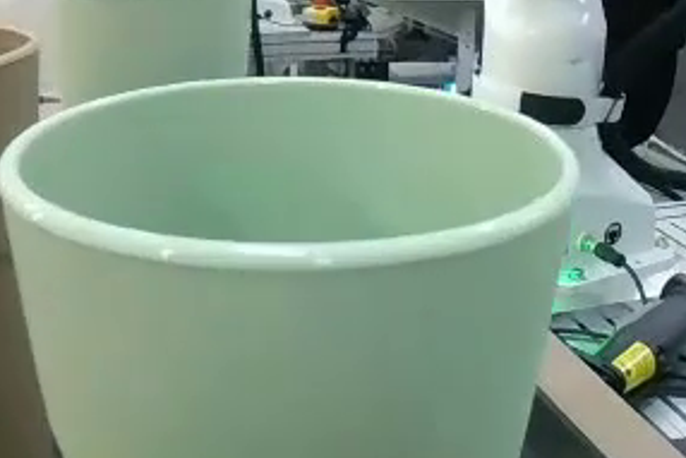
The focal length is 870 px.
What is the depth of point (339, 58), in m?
2.103
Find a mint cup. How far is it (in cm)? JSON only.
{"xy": [289, 281], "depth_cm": 9.3}
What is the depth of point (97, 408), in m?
0.109
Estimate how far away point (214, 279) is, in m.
0.093
